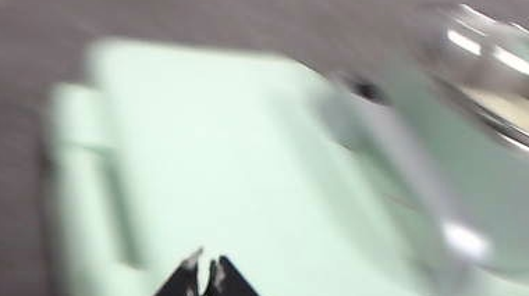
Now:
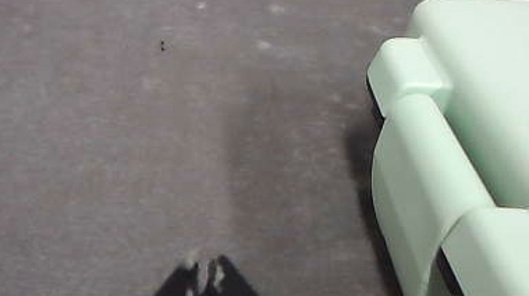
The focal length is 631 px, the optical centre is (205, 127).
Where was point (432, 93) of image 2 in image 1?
[95, 150]
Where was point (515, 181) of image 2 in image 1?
[142, 244]
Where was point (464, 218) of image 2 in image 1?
[95, 277]
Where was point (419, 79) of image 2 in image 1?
[87, 137]
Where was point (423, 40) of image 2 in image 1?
[99, 91]
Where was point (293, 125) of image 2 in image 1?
out of view
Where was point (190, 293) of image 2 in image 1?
on the gripper
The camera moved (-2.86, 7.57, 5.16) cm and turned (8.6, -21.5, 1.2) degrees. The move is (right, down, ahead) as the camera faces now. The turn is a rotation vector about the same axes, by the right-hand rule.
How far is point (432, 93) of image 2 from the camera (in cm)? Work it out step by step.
Match in image 1: (95, 150)
Lens distortion: small
Without the rotation = (95, 150) rotated by (-8.6, 21.5, -1.2) degrees = (337, 247)
Parallax in y = 247 - 93 = 154 px
Pixels from centre = 247 - 127 = 120 px
Depth = (focal length × move down - pixels from centre × move ahead) / parallax = (631 × 7.57 - 120 × 5.16) / 154 = (4776.67 - 619.2) / 154 = 4157.47 / 154 = 27.0 cm
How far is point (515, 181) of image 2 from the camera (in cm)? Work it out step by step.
Match in image 1: (142, 244)
Lens distortion: small
Without the rotation = (142, 244) rotated by (-8.6, 21.5, -1.2) degrees = (390, 352)
Parallax in y = 352 - 181 = 171 px
Pixels from centre = 352 - 127 = 225 px
Depth = (focal length × move down - pixels from centre × move ahead) / parallax = (631 × 7.57 - 225 × 5.16) / 171 = (4776.67 - 1161) / 171 = 3615.67 / 171 = 21.1 cm
